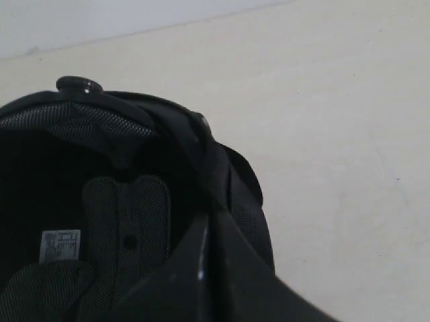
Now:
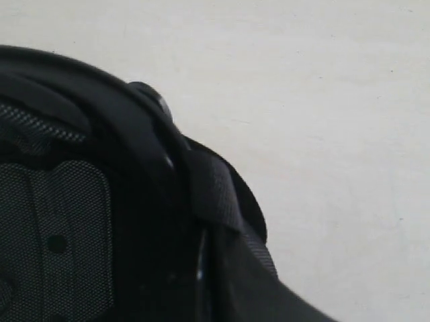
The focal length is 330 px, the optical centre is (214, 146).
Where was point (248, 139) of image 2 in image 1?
[256, 150]
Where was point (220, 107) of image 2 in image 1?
[229, 134]
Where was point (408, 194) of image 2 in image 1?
[399, 161]
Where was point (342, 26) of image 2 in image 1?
[308, 57]
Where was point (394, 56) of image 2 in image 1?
[355, 65]
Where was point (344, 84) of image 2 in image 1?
[321, 94]
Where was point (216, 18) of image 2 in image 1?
[212, 76]
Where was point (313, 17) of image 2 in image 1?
[284, 56]
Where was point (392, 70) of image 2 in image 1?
[356, 75]
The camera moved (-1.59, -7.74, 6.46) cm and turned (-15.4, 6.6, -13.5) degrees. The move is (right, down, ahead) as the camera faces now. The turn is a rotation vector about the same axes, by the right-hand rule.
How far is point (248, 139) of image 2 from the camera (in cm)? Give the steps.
Match in image 1: (256, 150)
Lens distortion: small
Without the rotation = (256, 150) rotated by (15.4, -6.6, 13.5) degrees = (227, 66)
Shift in y = 66 - 139 = -73 px
Pixels from centre = 66 - 146 = -80 px
Depth = (focal length * move down - pixels from centre * move ahead) / shift = (330 * (-7.74) - (-80) * 6.46) / (-73) = (-2554.2 - (-516.8)) / (-73) = -2037.4 / (-73) = 27.9 cm
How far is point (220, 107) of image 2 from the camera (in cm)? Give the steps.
Match in image 1: (229, 134)
Lens distortion: small
Without the rotation = (229, 134) rotated by (15.4, -6.6, 13.5) degrees = (204, 42)
Shift in y = 42 - 107 = -65 px
Pixels from centre = 42 - 146 = -104 px
Depth = (focal length * move down - pixels from centre * move ahead) / shift = (330 * (-7.74) - (-104) * 6.46) / (-65) = (-2554.2 - (-671.84)) / (-65) = -1882.36 / (-65) = 29.0 cm
